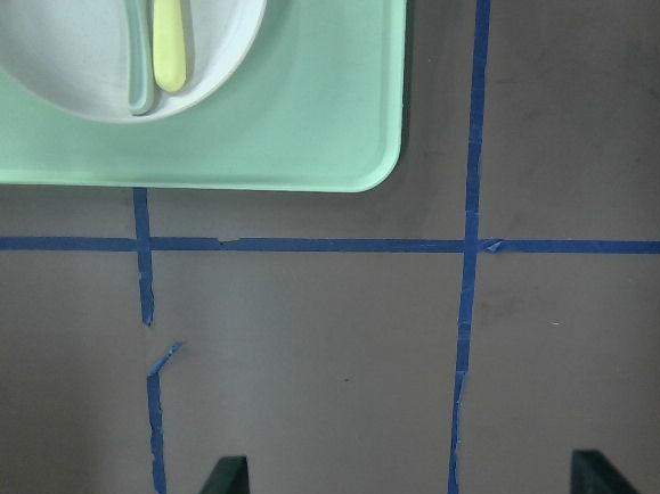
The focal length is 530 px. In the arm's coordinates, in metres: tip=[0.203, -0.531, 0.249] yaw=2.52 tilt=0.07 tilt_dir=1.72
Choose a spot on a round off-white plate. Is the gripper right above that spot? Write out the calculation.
Round off-white plate: at (62, 46)
Going straight down, the gripper lands at: (368, 299)
Gap right in the picture ≈ -0.202 m
Gap up in the picture ≈ 0.186 m
Picture right, in the arm's axes = (cos(yaw), sin(yaw)) = (cos(2.52), sin(2.52)) = (-0.813, 0.582)
Picture up, in the arm's axes = (-sin(yaw), cos(yaw)) = (-0.582, -0.813)
Move = gap right * picture right + gap up * picture up = -0.202 * (-0.813, 0.582) + 0.186 * (-0.582, -0.813) = (0.056, -0.269) m
Target = tip + move = (0.203, -0.531) + (0.056, -0.269) = (0.259, -0.800) m
Length of the move = sqrt(0.056^2 + (-0.269)^2) = 0.275 m
Lined up (within 0.02 m)? 0.275 >= 0.02, so no
